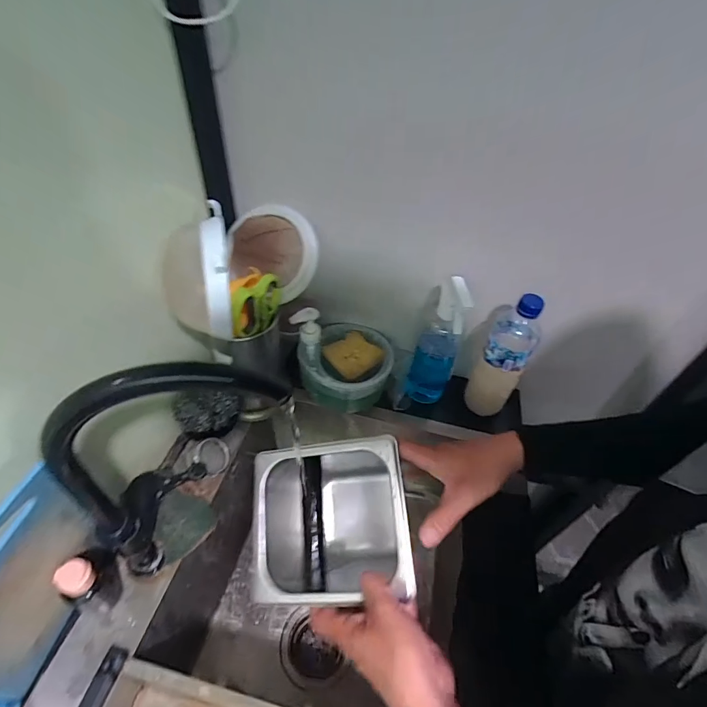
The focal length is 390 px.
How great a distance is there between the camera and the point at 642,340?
59.6 centimetres

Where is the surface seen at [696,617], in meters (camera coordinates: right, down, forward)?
(0.219, 0.168, 0.249)

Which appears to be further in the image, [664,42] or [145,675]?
[145,675]

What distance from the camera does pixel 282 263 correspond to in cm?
53.6

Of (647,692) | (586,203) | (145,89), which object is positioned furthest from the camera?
(586,203)

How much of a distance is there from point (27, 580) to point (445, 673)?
1.205 feet

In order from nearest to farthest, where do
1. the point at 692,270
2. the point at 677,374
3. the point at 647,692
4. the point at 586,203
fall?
the point at 647,692
the point at 586,203
the point at 692,270
the point at 677,374

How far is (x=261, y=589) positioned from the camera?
1.364 feet

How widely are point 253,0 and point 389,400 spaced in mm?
526

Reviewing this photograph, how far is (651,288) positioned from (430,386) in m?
0.342

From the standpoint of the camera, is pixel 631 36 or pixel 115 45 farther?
pixel 115 45

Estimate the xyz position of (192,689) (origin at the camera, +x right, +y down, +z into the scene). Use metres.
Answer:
(-0.160, 0.335, 0.390)

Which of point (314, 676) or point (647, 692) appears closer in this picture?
point (647, 692)

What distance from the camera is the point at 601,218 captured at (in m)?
0.479

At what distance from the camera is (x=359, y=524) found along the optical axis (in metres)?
0.562

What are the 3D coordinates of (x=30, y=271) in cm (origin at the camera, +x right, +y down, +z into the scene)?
(-30.7, -7.8, 37.2)

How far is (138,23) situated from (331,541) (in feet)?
2.072

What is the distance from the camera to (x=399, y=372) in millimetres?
690

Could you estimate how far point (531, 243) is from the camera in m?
0.518

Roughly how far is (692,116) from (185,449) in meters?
0.702

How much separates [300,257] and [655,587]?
0.485 m

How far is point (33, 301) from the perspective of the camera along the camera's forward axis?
1.250 feet

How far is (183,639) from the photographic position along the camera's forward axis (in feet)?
1.873
